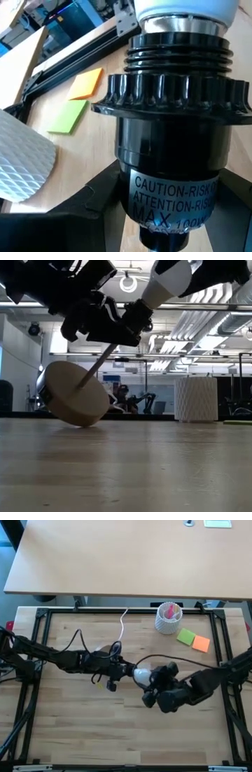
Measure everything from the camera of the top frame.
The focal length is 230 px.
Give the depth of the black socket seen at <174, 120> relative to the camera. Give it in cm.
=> Depth: 6.3 centimetres.
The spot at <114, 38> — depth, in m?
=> Its depth is about 0.507 metres.
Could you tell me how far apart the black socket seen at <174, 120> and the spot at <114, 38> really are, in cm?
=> That's roughly 48.6 centimetres.
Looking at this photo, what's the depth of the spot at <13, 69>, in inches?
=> I'd estimate 36.7 inches.
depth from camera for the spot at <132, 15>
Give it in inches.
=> I'd estimate 20.3 inches.
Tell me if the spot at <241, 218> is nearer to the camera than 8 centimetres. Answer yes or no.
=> yes
